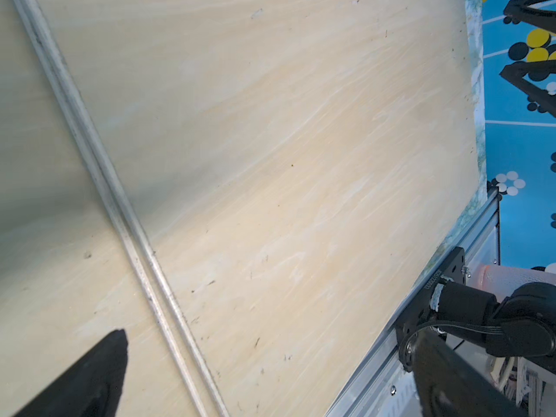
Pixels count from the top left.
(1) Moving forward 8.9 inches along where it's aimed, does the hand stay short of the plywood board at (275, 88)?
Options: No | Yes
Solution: No
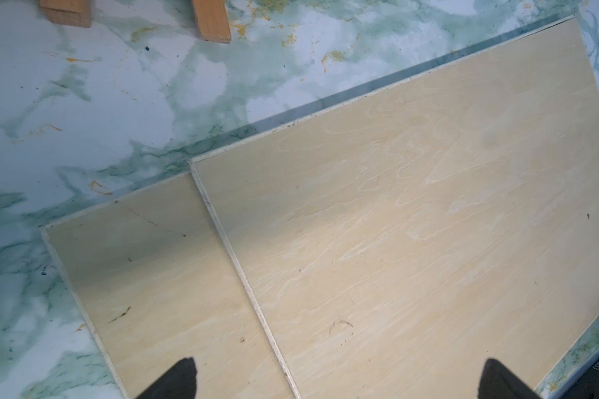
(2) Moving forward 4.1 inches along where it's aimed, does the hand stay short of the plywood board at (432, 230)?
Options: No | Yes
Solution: Yes
